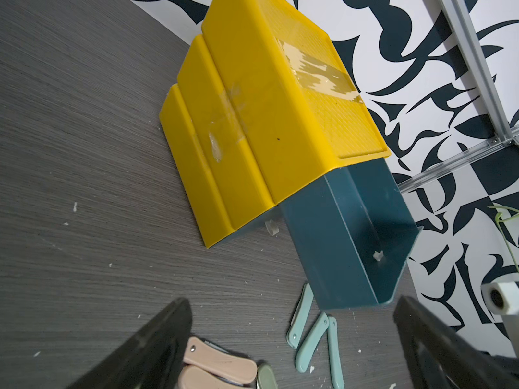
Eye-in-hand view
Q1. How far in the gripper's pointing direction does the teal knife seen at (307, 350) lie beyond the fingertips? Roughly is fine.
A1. 0.13 m

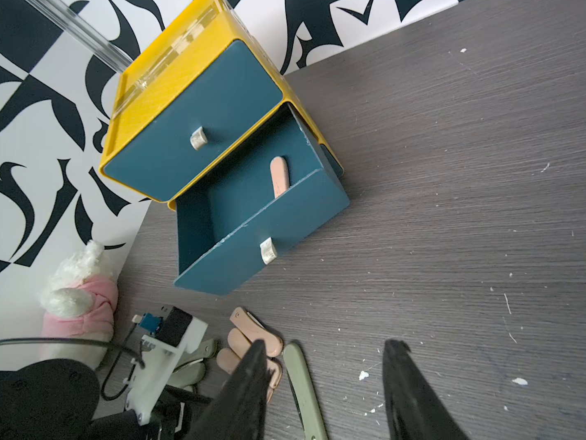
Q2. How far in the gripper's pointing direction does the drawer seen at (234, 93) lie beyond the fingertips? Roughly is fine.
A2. 0.22 m

